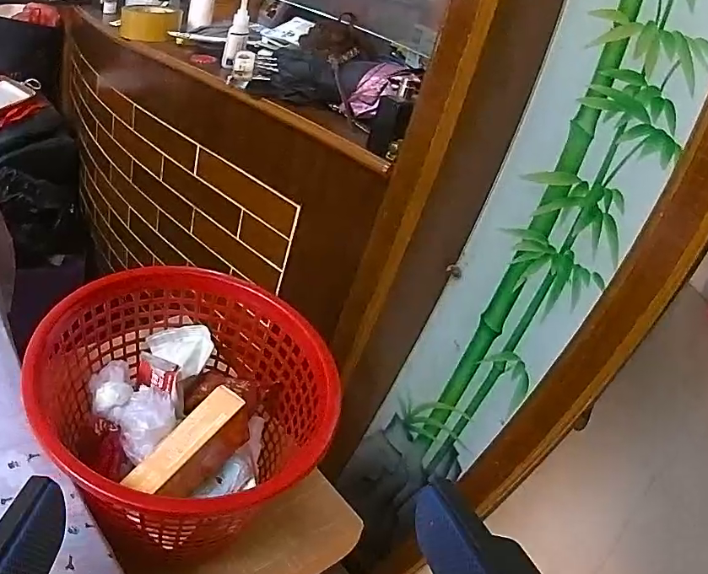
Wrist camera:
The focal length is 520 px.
### Tell me how far into the scene the spot at pixel (523,99) sits, measured from the camera. Use cm.
54.2 centimetres

### what depth is the spot at pixel (408,240) at
Use cm.
55.9 centimetres

### how much deeper in the frame is the spot at pixel (348,319) than the spot at pixel (148,485)
Use cm.
37.8 centimetres

### In terms of distance from the camera, does the spot at pixel (114,87) exceed the spot at pixel (615,63)? Answer yes or no.
Yes

### how far is it the spot at pixel (114,87) to the spot at pixel (523,99)
Use cm.
71.4 centimetres

### What is the distance between the camera and the spot at pixel (543,18) in cm?
47.1 centimetres

### Estimate the real-world distance between the spot at pixel (148,485) and the spot at pixel (408,240). Use cm.
37.7 centimetres

